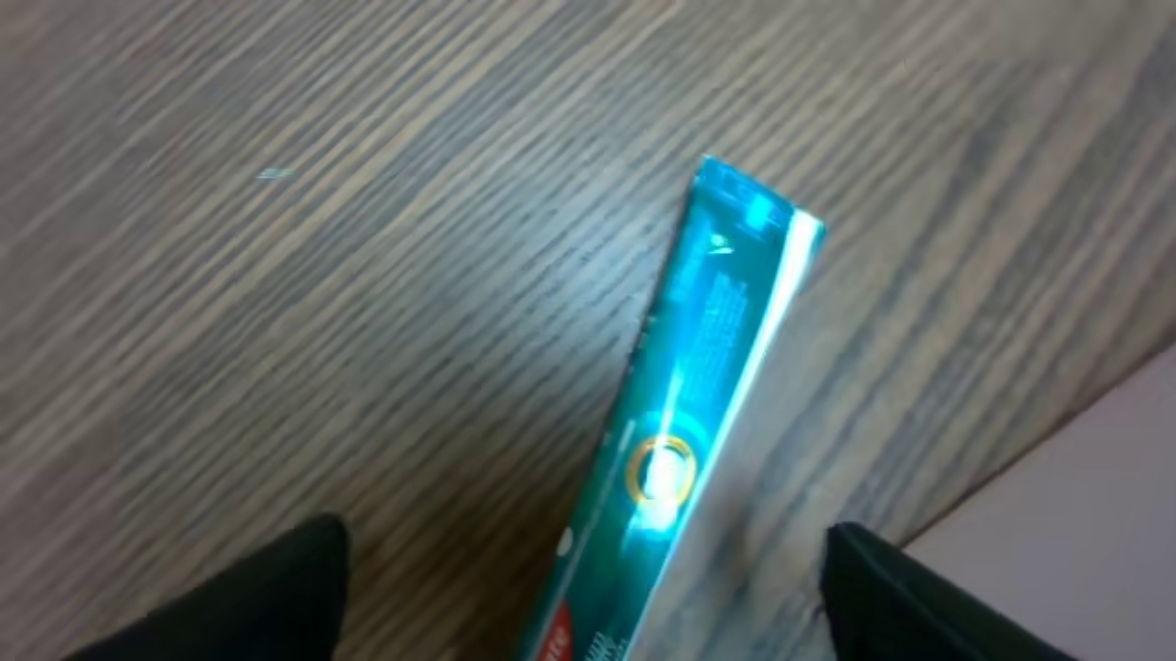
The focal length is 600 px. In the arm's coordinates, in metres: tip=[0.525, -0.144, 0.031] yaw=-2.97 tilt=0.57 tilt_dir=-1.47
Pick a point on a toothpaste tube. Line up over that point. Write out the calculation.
Toothpaste tube: at (748, 237)
Going straight down, the gripper lands at: (581, 511)
Gap right in the image ~ 0.037 m
Gap up in the image ~ 0.060 m
Image right, in the arm's axes = (cos(yaw), sin(yaw)) = (cos(-2.97), sin(-2.97)) = (-0.985, -0.171)
Image up, in the arm's axes = (-sin(yaw), cos(yaw)) = (0.171, -0.985)
Move = gap right * image right + gap up * image up = 0.037 * (-0.985, -0.171) + 0.060 * (0.171, -0.985) = (-0.026, -0.065) m
Target = tip + move = (0.525, -0.144) + (-0.026, -0.065) = (0.499, -0.209) m
Distance to move = sqrt((-0.026)**2 + (-0.065)**2) = 0.070 m
Already lined up (within 0.02 m)? 0.070 >= 0.02, so no
